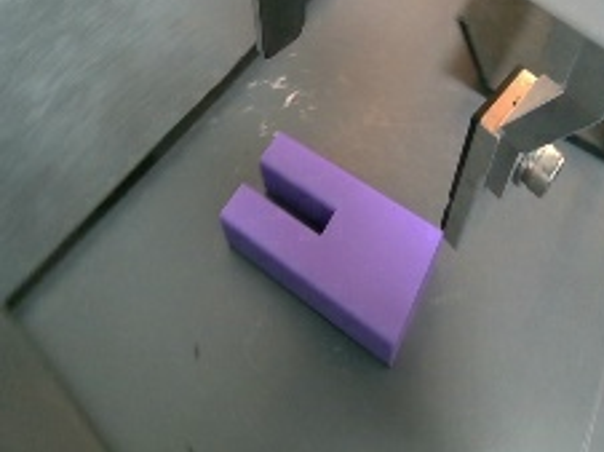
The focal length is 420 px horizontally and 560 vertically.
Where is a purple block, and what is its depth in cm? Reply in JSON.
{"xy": [359, 258], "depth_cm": 19.8}
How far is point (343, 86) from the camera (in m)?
0.282
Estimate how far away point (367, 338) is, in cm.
18.8
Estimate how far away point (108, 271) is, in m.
0.223
